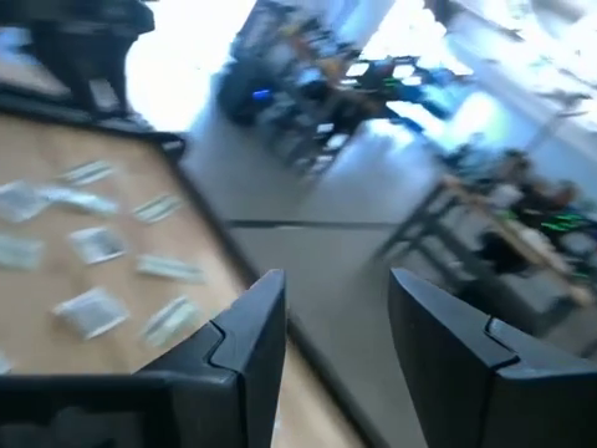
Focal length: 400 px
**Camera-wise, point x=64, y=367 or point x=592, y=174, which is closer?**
point x=64, y=367

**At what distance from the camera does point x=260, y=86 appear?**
~12.0 ft

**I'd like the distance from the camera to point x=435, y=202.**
~10.3 ft

